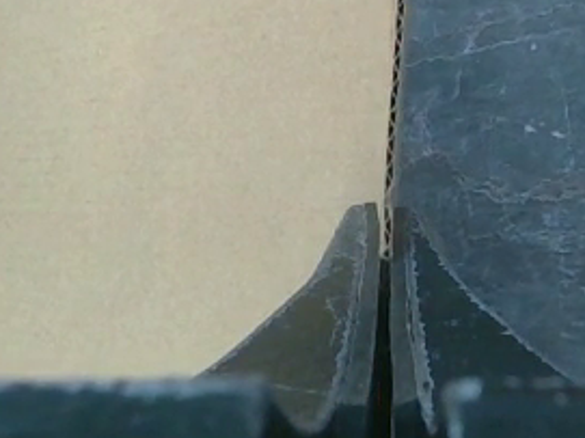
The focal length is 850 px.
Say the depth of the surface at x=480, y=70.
about 31.4 centimetres
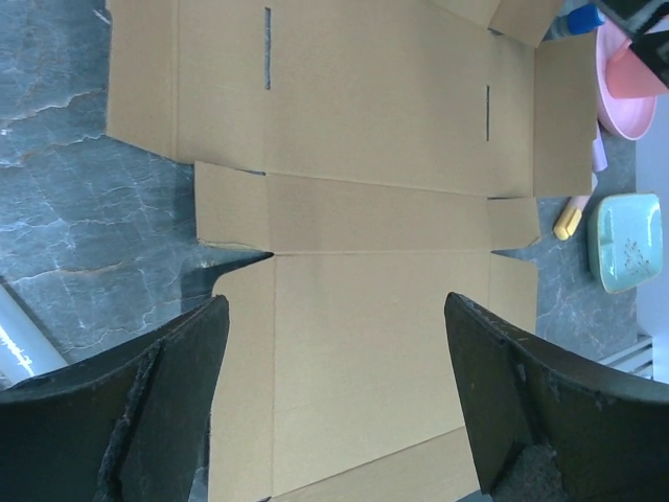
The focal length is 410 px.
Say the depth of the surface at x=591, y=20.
about 45.1 centimetres
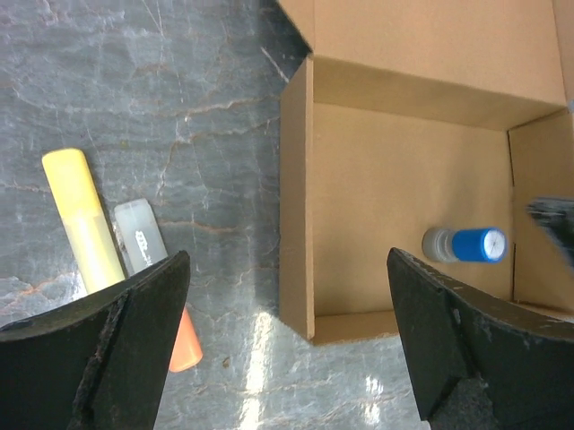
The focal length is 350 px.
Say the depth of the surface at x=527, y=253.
about 34.6 centimetres
